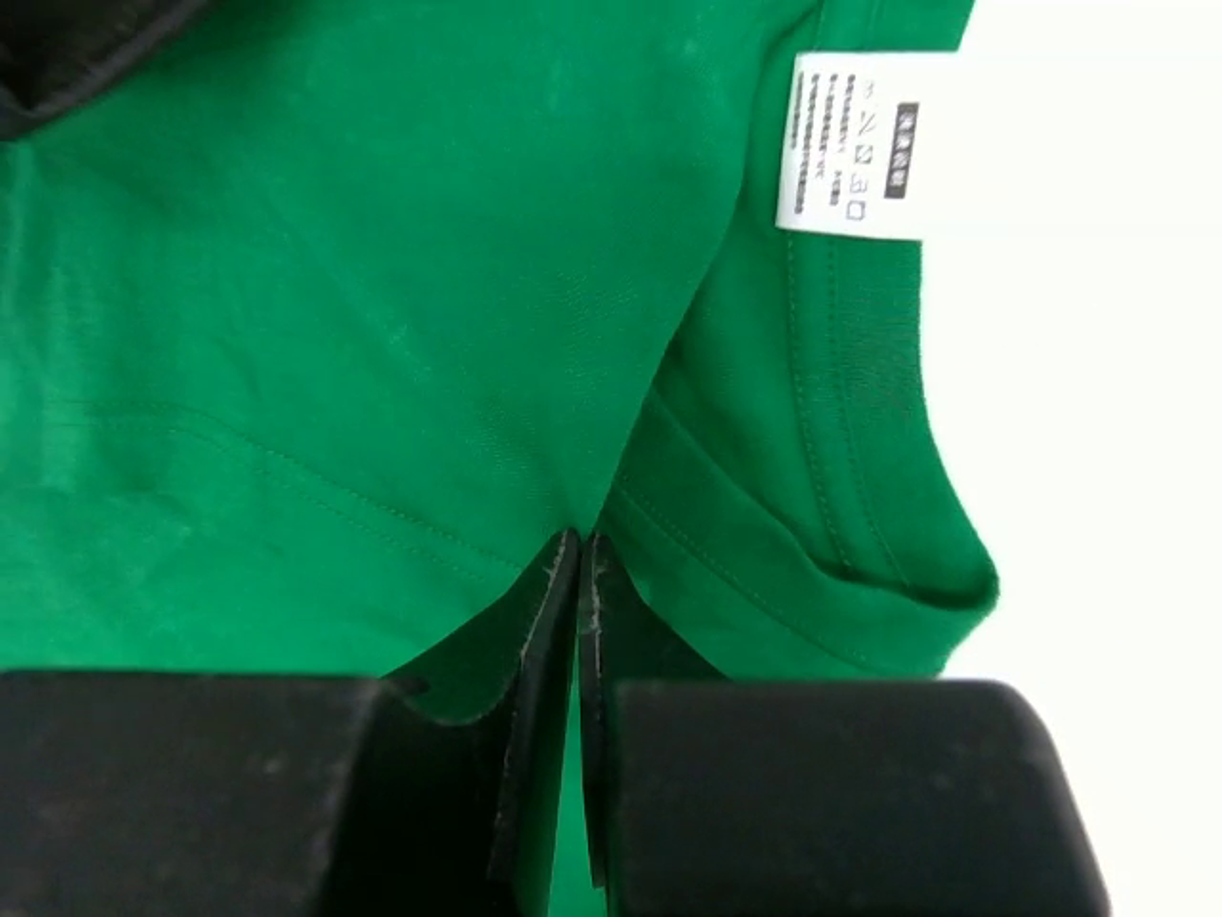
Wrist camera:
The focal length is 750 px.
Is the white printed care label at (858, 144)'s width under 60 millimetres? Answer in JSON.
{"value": true}
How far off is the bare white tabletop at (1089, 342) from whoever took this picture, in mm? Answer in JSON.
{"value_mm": 144}
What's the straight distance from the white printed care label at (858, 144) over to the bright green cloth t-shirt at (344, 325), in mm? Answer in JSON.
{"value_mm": 118}
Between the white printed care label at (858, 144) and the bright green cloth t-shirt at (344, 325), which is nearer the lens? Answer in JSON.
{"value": "white printed care label"}
